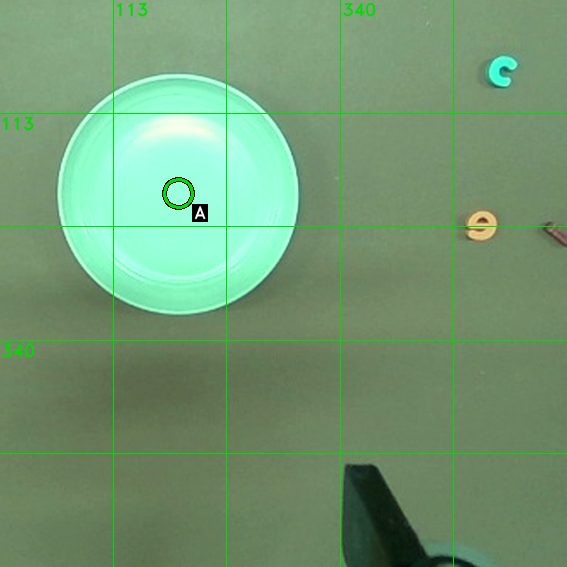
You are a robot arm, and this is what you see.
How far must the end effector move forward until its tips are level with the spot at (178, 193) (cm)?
39.9 centimetres.
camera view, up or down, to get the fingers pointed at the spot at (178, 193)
Up.
